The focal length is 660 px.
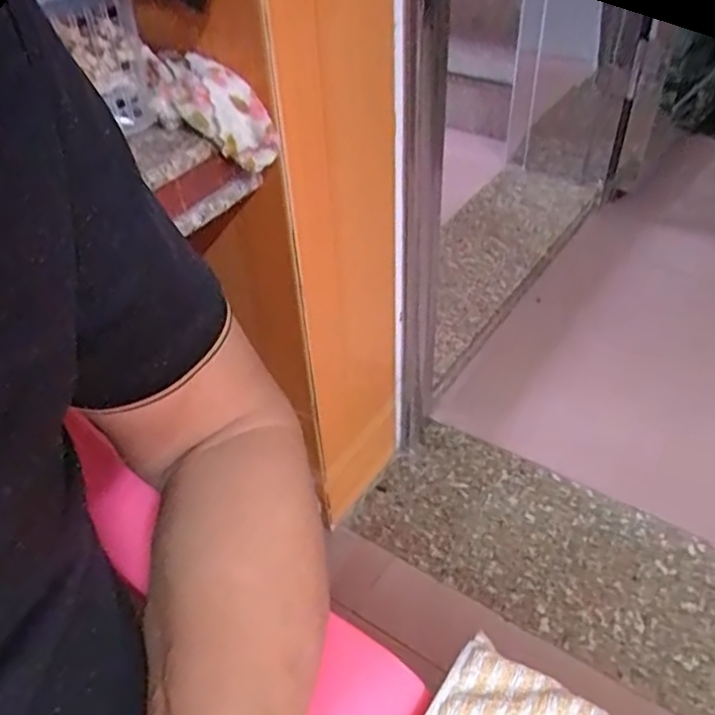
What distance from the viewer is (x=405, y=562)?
2.935 feet

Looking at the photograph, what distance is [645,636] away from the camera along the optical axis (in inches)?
31.97

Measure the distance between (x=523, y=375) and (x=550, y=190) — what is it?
0.417 meters

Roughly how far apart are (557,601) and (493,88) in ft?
3.238

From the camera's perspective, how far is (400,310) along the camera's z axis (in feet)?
2.617

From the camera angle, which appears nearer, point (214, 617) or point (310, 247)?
point (214, 617)

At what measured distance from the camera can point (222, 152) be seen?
489mm

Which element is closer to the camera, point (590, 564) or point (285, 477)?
point (285, 477)

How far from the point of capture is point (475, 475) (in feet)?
3.262

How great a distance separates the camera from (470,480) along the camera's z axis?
98.8 cm

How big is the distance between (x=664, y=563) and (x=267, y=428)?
0.750m

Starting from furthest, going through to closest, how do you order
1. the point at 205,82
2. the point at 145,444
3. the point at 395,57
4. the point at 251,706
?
the point at 395,57, the point at 205,82, the point at 145,444, the point at 251,706

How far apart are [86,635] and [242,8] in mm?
401

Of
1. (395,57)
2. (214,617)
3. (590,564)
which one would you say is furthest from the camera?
(590,564)

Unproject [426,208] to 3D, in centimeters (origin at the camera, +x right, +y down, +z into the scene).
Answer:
(7.8, -16.8, 74.4)

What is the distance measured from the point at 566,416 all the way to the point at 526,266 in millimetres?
385

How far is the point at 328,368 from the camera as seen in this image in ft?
2.437

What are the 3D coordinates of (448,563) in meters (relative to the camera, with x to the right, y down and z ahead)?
(0.122, 0.278, 0.890)

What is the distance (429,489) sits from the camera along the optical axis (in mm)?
980

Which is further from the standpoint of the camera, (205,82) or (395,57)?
(395,57)

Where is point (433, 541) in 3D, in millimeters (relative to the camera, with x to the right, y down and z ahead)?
(105, 254, 915)

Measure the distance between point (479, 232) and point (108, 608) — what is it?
1180mm

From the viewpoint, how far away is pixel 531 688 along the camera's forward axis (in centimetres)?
28.6
